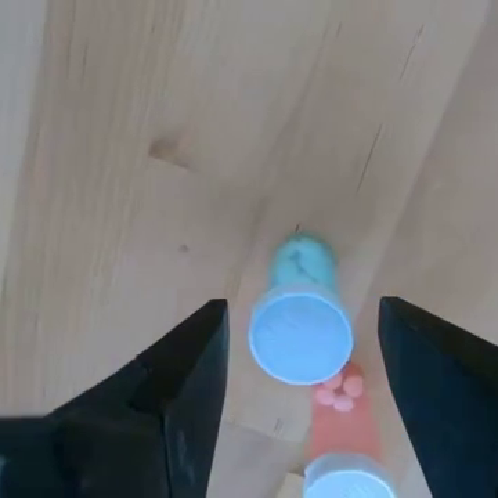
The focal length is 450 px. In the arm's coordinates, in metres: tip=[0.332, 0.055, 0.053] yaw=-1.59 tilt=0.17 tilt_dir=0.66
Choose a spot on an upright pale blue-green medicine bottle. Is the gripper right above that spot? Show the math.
Upright pale blue-green medicine bottle: pixel (299, 329)
Going straight down, the gripper lands at: (306, 322)
Error right in the image ≈ -0.002 m
Error up in the image ≈ -0.002 m
Image right, in the arm's axes = (cos(yaw), sin(yaw)) = (cos(-1.59), sin(-1.59)) = (-0.019, -1.000)
Image up, in the arm's axes = (-sin(yaw), cos(yaw)) = (1.000, -0.019)
Move = error right · image right + error up · image up = -0.002 · (-0.019, -1.000) + (-0.002) · (1.000, -0.019) = (-0.002, 0.002) m
New position = tip + move = (0.332, 0.055) + (-0.002, 0.002) = (0.330, 0.057) m
Length of the move = √((-0.002)² + 0.002²) = 0.003 m
Lined up (within 0.02 m)? 0.003 < 0.02, so yes
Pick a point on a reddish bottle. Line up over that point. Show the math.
Reddish bottle: pixel (343, 476)
Going straight down, the gripper lands at: (306, 322)
Error right in the image ≈ 0.012 m
Error up in the image ≈ -0.050 m
Image right, in the arm's axes = (cos(yaw), sin(yaw)) = (cos(-1.59), sin(-1.59)) = (-0.019, -1.000)
Image up, in the arm's axes = (-sin(yaw), cos(yaw)) = (1.000, -0.019)
Move = error right · image right + error up · image up = 0.012 · (-0.019, -1.000) + (-0.050) · (1.000, -0.019) = (-0.050, -0.011) m
New position = tip + move = (0.332, 0.055) + (-0.050, -0.011) = (0.282, 0.044) m
Length of the move = √((-0.050)² + (-0.011)²) = 0.051 m
Lined up to begin with (within 0.02 m)? 0.051 ≥ 0.02, so no
